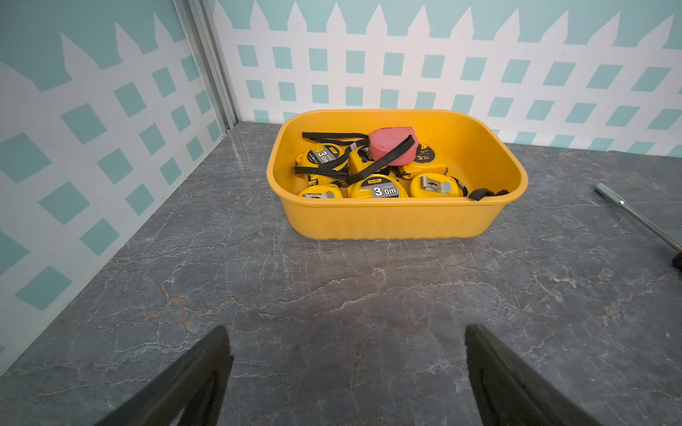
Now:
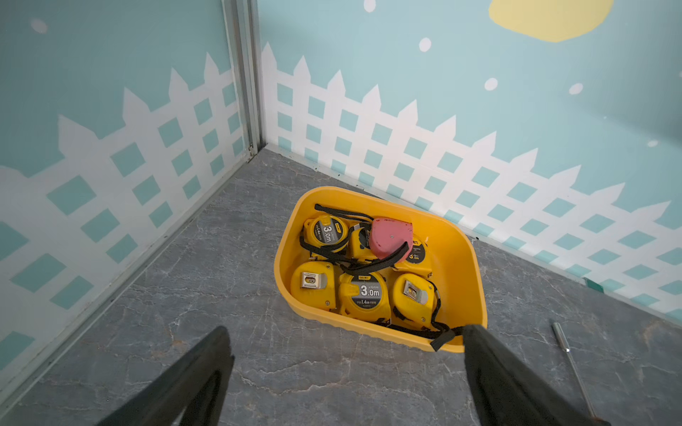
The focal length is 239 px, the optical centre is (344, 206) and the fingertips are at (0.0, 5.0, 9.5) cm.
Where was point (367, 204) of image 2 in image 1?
[358, 119]
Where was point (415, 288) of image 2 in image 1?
[434, 181]
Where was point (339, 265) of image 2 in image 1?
[344, 184]
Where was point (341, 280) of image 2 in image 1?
[350, 189]
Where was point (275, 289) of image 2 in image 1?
[278, 224]
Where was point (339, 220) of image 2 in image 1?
[333, 145]
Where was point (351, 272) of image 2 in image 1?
[358, 178]
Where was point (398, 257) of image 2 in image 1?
[405, 148]
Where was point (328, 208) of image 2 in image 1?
[317, 135]
